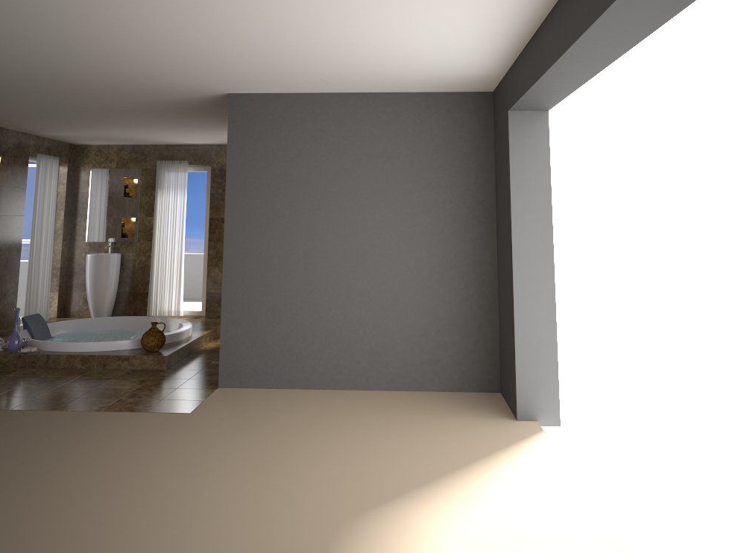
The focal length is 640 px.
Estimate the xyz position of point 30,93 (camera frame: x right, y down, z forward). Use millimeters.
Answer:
(-3034, -1605, 5556)

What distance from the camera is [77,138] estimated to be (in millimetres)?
8709

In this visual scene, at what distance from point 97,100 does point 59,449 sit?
126 inches

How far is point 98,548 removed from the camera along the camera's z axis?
3.07 m

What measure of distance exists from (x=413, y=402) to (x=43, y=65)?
377cm

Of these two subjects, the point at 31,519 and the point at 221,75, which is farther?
the point at 221,75

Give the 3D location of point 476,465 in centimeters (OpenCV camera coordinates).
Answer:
(62, 105, 403)

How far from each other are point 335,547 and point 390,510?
43 centimetres

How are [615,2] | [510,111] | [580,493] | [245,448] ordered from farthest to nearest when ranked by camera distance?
[510,111] > [245,448] > [580,493] > [615,2]

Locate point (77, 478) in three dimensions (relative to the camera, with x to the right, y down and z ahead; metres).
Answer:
(-1.57, 1.05, 3.81)

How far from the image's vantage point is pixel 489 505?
351cm

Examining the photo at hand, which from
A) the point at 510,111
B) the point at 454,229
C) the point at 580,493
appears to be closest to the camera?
the point at 580,493

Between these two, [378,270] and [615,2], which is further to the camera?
[378,270]

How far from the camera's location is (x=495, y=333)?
557 cm

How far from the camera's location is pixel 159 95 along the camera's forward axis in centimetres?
564

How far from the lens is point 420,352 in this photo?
5.62 m

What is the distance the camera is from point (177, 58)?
4.28 meters

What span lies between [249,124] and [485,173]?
2103 millimetres

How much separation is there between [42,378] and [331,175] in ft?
10.2

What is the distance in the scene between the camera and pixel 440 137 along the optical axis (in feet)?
17.9

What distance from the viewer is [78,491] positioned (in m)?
3.65

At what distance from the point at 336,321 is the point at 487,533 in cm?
264

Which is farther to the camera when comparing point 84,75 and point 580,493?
point 84,75
